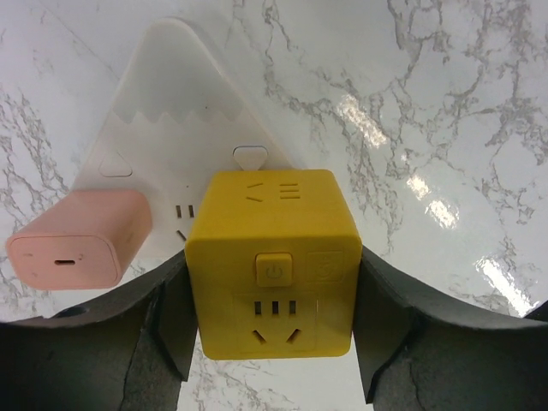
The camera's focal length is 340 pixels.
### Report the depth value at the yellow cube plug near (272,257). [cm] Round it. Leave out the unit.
11

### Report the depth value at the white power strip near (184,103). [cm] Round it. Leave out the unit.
15

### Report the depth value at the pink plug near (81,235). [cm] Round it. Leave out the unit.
13

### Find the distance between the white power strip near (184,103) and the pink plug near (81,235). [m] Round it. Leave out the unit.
0.07

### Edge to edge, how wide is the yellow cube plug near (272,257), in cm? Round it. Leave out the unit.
6

